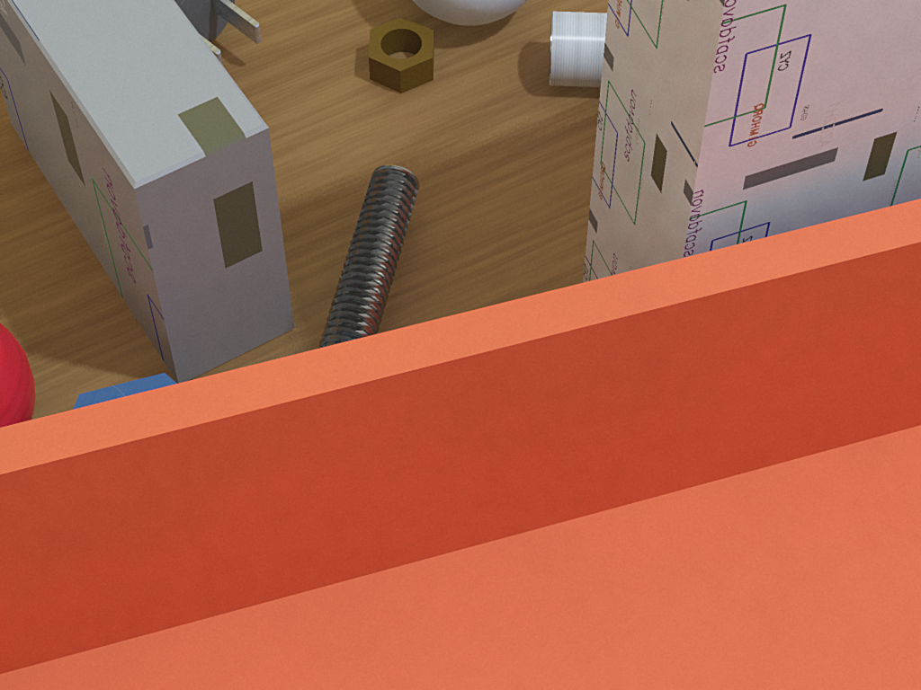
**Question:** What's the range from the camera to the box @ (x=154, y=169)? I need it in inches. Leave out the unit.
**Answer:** 14.3

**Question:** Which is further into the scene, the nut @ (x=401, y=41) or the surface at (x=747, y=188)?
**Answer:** nut @ (x=401, y=41)

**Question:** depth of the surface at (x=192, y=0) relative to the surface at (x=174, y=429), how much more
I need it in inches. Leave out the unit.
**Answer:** 5.4

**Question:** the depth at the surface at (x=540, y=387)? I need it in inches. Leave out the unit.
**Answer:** 13.8

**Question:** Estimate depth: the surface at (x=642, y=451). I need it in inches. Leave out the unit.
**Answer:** 15.0

